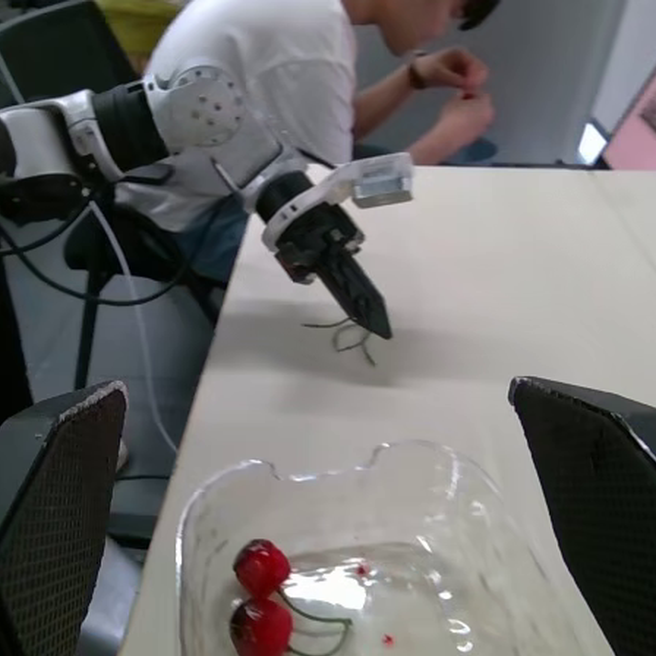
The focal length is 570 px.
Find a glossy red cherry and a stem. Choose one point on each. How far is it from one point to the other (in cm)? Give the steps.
Glossy red cherry: at (261, 567), depth ≈ 29.2 cm
Stem: at (343, 621), depth ≈ 29.6 cm
Difference in the image plane ≈ 5.2 cm
Depth difference = 29.6 - 29.2 = 0.4 cm
Straight-line distance = sqrt(difference in the image plane^2 + depth difference^2) = sqrt(5.2^2 + 0.4^2) = 5.2 cm
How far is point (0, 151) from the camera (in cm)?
37.2
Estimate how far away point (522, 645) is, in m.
0.282
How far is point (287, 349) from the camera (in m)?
0.464
